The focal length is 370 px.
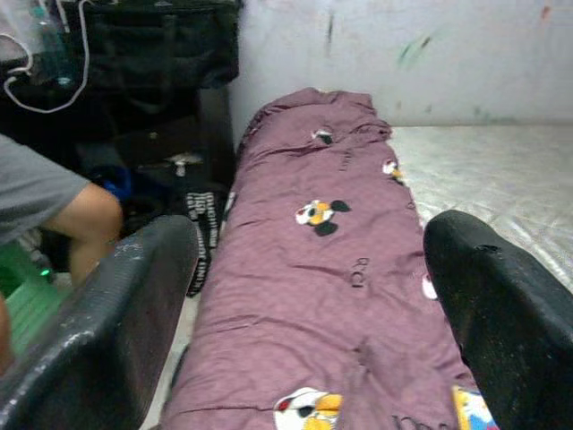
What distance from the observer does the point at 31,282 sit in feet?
2.92

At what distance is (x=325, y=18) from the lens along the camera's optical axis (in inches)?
49.65

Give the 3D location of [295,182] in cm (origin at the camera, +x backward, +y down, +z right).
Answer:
(-97.0, -8.6, 2.1)

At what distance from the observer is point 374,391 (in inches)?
16.45

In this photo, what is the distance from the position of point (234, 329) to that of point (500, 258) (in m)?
0.54

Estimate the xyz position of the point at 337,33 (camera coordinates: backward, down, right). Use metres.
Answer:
(-1.283, -0.641, 0.177)

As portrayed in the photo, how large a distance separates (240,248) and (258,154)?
0.43 meters

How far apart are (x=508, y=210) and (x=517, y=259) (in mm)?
922

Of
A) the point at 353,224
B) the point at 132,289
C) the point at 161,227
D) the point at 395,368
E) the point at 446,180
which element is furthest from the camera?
the point at 446,180

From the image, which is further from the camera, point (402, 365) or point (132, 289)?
point (402, 365)

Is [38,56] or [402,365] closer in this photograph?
[402,365]

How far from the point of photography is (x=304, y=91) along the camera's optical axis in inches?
52.97

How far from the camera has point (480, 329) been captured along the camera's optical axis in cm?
7.5

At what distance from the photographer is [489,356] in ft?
0.24

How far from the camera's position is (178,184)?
1.20m

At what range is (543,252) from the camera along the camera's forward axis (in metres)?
0.72

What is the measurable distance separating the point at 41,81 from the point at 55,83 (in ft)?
0.11

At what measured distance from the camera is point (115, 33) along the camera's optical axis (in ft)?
3.10

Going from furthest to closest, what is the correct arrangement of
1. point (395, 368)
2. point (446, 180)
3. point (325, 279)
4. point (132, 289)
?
point (446, 180) > point (325, 279) > point (395, 368) > point (132, 289)

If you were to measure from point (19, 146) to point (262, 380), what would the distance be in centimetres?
72.8

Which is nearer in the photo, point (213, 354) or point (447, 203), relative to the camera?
point (213, 354)

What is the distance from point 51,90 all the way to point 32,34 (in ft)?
0.83

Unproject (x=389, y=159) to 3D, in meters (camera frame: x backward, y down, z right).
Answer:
(-1.075, -0.162, 0.299)
